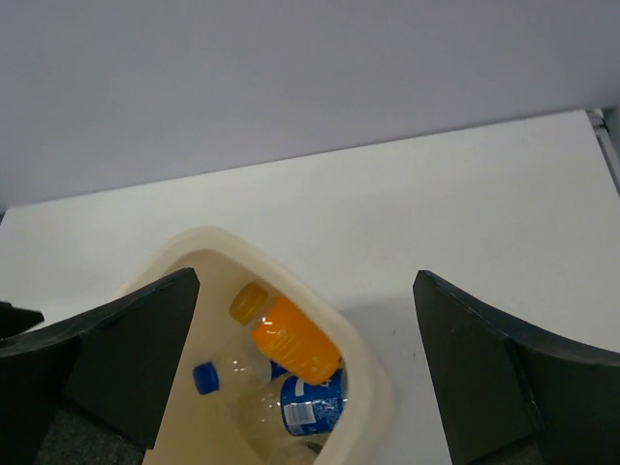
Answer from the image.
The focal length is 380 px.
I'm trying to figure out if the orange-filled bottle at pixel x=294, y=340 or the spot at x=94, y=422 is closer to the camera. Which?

spot at x=94, y=422

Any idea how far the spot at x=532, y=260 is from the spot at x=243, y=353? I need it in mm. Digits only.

363

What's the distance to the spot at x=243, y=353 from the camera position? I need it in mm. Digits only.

413

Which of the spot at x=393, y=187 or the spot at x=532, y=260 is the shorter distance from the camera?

spot at x=532, y=260

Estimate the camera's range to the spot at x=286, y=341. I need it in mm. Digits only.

371

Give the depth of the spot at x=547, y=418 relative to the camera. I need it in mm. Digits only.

62

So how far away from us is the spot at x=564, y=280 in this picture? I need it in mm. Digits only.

446

